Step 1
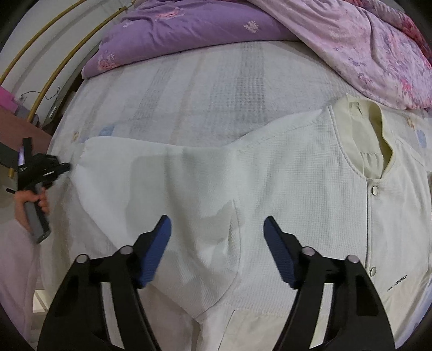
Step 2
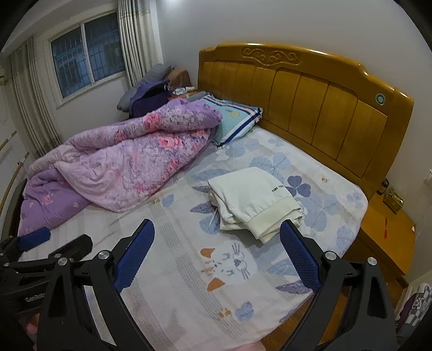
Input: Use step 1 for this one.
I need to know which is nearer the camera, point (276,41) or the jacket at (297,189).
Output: The jacket at (297,189) is the nearer one.
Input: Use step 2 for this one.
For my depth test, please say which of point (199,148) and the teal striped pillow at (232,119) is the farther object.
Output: The teal striped pillow at (232,119) is further away.
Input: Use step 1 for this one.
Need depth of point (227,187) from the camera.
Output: Looks like 0.200 m.
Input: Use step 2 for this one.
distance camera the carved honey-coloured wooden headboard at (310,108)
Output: 0.736 m, roughly.
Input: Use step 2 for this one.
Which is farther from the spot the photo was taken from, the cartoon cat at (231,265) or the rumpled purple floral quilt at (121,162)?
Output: The farther one is the rumpled purple floral quilt.
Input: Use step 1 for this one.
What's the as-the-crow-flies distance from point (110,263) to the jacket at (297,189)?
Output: Close to 0.204 m.
